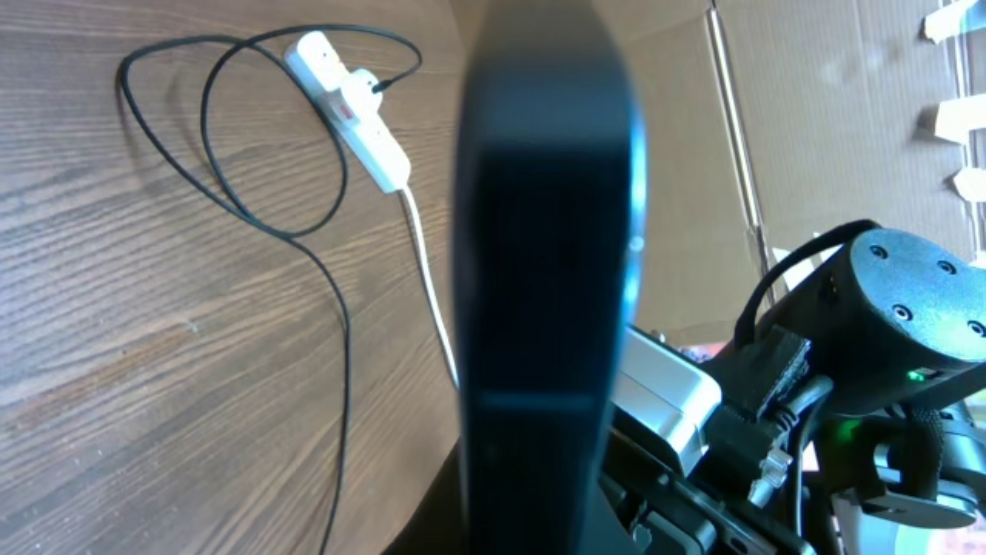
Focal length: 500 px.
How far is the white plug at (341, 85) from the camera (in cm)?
58.3
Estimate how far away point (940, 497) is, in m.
0.219
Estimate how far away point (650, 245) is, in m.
0.999
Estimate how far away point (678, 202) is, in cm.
95.6
